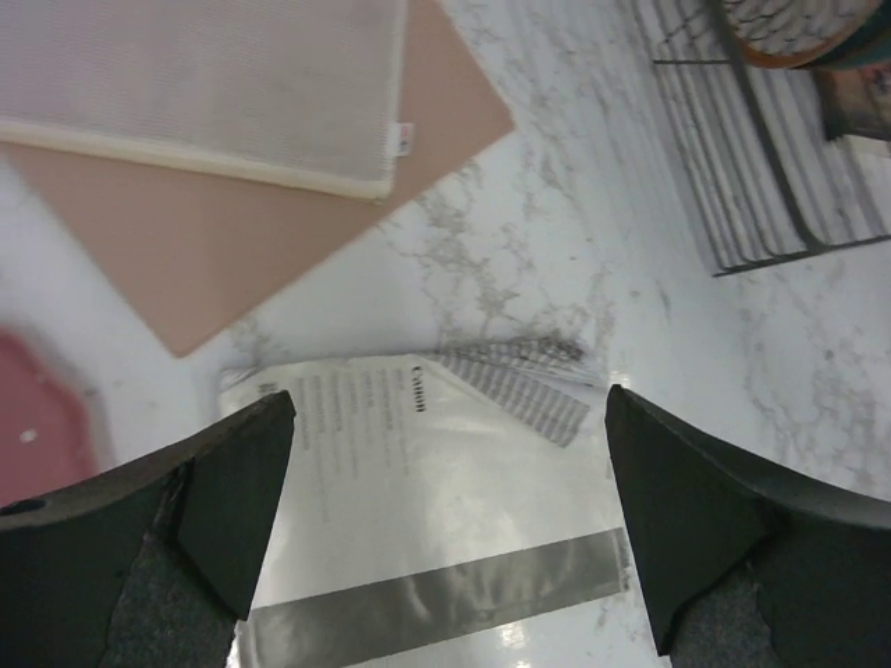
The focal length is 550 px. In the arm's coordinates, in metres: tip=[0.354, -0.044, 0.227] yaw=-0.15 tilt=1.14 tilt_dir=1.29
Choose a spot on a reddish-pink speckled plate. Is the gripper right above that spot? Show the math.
Reddish-pink speckled plate: pixel (48, 455)
Spot straight below the gripper: (369, 441)
Error right in the picture ≈ -0.176 m
Error up in the picture ≈ -0.009 m
Picture right, in the arm's axes = (cos(yaw), sin(yaw)) = (cos(-0.15), sin(-0.15)) = (0.989, -0.149)
Picture up, in the arm's axes = (-sin(yaw), cos(yaw)) = (0.149, 0.989)
Move = error right × picture right + error up × picture up = -0.176 × (0.989, -0.149) + (-0.009) × (0.149, 0.989) = (-0.175, 0.017) m
Target = tip + move = (0.354, -0.044) + (-0.175, 0.017) = (0.179, -0.027) m
Distance to move = √((-0.175)² + 0.017²) = 0.176 m
Lined up (within 0.02 m)? 0.176 ≥ 0.02, so no
